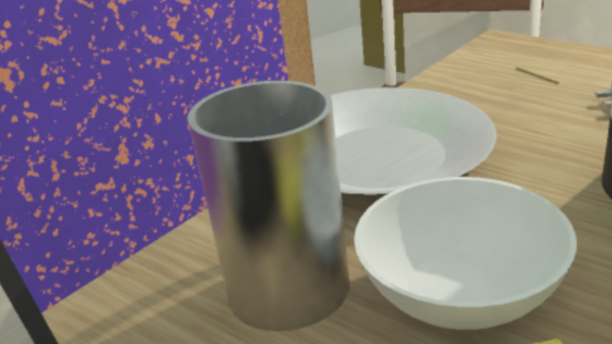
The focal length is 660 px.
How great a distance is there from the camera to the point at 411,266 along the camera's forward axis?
0.38 m

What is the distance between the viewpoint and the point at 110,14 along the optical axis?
2.521 ft

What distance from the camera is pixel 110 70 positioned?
2.578 feet

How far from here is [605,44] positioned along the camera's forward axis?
1698 millimetres

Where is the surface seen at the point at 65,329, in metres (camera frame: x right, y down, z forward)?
(-0.129, 0.085, 0.377)

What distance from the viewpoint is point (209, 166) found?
31.6 centimetres

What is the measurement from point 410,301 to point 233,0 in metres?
0.67

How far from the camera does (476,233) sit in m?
0.39

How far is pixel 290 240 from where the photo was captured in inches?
12.81

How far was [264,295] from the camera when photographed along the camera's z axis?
34.2 cm

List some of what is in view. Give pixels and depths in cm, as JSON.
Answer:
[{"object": "bowl", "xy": [465, 251], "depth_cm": 38.5}, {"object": "plate", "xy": [406, 138], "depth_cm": 52.0}]

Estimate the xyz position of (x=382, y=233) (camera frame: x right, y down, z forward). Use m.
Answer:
(0.044, 0.035, 0.375)
